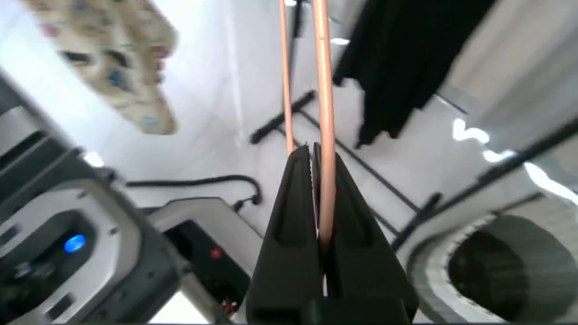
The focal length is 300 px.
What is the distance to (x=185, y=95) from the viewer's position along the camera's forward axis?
1392 millimetres

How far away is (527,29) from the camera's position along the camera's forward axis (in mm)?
1059

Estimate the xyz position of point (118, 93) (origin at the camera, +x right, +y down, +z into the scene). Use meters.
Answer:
(-0.262, -0.106, 0.450)

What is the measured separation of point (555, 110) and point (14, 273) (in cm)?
158.5

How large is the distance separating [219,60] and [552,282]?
62.95 inches

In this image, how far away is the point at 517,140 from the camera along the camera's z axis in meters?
1.302

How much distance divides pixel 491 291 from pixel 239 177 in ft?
3.443

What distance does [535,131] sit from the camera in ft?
4.030

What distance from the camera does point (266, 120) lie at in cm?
137.5

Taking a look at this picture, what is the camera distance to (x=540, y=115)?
1177 millimetres

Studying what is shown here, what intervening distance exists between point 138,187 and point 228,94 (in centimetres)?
58.2

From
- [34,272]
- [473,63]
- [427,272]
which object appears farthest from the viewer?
[473,63]

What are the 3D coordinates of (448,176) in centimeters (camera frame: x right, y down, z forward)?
(72.2, 6.3, 133.6)

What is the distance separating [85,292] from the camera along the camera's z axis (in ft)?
0.965

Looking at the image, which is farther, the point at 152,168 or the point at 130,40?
the point at 152,168

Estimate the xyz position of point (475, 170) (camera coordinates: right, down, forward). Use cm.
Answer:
(86.4, 3.9, 136.6)

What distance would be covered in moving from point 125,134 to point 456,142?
150.6cm

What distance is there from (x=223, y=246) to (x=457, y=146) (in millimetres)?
1176

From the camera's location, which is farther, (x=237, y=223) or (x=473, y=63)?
(x=473, y=63)

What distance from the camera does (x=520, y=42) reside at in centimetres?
110.7

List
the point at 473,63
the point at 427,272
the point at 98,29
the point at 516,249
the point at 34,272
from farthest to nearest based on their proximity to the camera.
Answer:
1. the point at 473,63
2. the point at 516,249
3. the point at 427,272
4. the point at 98,29
5. the point at 34,272

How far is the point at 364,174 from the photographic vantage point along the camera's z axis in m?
1.296
